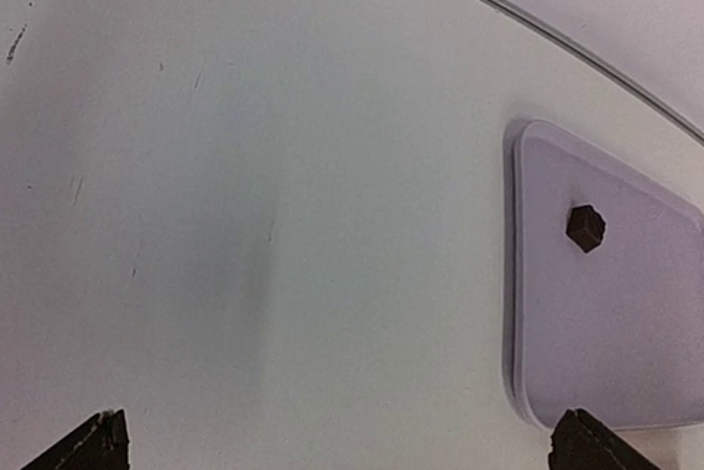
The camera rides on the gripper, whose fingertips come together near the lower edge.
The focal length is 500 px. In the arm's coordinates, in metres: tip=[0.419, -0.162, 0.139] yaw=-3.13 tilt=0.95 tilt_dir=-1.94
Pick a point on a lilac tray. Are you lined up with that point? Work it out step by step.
Lilac tray: at (615, 327)
Going straight down, the gripper lands at: (204, 420)
Error right in the picture: about 0.292 m
Error up in the picture: about 0.052 m
Picture right, in the arm's axes = (cos(yaw), sin(yaw)) = (cos(-3.13), sin(-3.13)) = (-1.000, -0.012)
Picture up, in the arm's axes = (-sin(yaw), cos(yaw)) = (0.012, -1.000)
Move = error right * picture right + error up * picture up = 0.292 * (-1.000, -0.012) + 0.052 * (0.012, -1.000) = (-0.291, -0.056) m
Target = tip + move = (0.419, -0.162) + (-0.291, -0.056) = (0.128, -0.218) m
Length of the move = sqrt((-0.291)^2 + (-0.056)^2) = 0.296 m
Lined up (within 0.02 m)? 0.296 >= 0.02, so no
